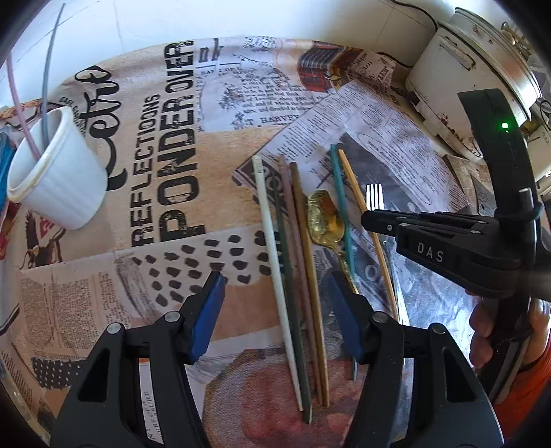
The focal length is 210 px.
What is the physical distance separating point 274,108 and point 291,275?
0.194 m

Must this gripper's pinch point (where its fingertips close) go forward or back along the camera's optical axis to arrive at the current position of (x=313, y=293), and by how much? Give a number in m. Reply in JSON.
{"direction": "forward", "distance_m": 0.031}

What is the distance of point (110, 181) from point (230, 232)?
0.472 ft

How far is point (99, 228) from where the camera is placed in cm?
14.9

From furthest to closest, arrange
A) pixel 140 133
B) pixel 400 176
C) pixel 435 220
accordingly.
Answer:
1. pixel 400 176
2. pixel 140 133
3. pixel 435 220

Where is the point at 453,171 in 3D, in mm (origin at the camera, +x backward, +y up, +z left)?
(-246, 82, -286)

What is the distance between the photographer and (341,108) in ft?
0.838

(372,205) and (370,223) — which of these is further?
(372,205)

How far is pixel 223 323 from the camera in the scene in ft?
0.476

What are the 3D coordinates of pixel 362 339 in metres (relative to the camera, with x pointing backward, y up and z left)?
(-0.066, -0.044, -0.033)

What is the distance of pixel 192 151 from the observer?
19.2 centimetres

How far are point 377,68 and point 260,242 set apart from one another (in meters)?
0.357

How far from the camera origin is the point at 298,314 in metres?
0.155

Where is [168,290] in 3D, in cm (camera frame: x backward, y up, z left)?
(-14.6, -5.4, 8.5)

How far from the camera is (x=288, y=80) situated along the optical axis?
263mm

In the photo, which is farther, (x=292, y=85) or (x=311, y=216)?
(x=292, y=85)

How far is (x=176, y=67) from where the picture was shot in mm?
228

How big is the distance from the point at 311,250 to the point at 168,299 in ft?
0.405

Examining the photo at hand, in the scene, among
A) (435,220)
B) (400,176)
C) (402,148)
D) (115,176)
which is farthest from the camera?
(402,148)

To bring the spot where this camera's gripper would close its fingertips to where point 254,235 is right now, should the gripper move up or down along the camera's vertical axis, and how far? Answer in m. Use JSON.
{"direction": "up", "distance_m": 0.024}

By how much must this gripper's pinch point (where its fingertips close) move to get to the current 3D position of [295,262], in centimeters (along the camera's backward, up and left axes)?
(-4.0, 0.2, -1.6)

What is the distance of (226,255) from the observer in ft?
0.538

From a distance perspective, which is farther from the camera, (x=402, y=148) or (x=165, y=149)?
(x=402, y=148)

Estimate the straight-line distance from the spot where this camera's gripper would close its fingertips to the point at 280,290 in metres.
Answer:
0.034

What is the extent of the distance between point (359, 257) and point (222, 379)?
158mm

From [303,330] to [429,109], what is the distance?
0.398 m

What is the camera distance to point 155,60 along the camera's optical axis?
192 mm
